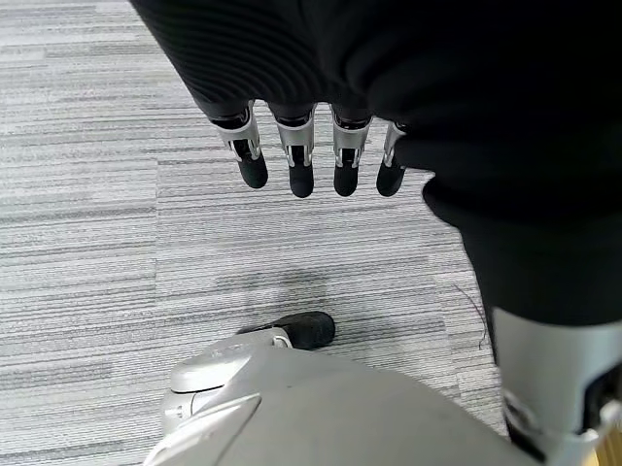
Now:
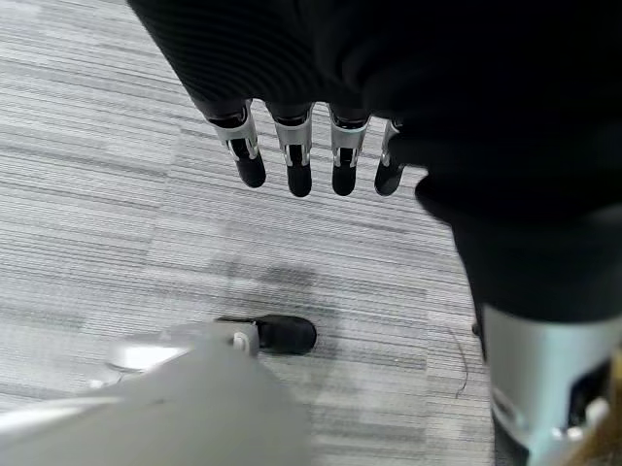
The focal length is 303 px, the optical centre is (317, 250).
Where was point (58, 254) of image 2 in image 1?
[72, 309]
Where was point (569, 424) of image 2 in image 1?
on the gripper
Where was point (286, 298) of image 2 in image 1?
[297, 297]
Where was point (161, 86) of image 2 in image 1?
[130, 125]
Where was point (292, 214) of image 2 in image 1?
[284, 215]
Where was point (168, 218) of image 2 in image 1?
[167, 249]
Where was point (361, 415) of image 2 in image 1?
hidden
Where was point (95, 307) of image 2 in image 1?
[120, 349]
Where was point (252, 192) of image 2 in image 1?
[242, 205]
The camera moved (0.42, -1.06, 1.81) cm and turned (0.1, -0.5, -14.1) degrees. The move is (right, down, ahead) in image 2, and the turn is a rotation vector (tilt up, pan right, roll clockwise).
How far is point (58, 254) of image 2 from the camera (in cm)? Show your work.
Same point in image 1: (72, 309)
Lens distortion: small
Corrected for the turn = (72, 309) rotated by (-0.1, 0.5, 14.1) degrees = (69, 248)
Parallax in x = 69 − 58 = 11 px
Pixels from centre = 69 − 317 = -248 px
Depth = (focal length × move right − pixels from centre × move ahead) / parallax = (303 × 0.42 − (-248) × 1.81) / 11 = (127.26 − (-448.88)) / 11 = 576.14 / 11 = 52.4 cm
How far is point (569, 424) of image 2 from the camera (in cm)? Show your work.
Same point in image 1: it moves with the camera, so can't triangulate
Depth by eye ≈ 6.7 cm
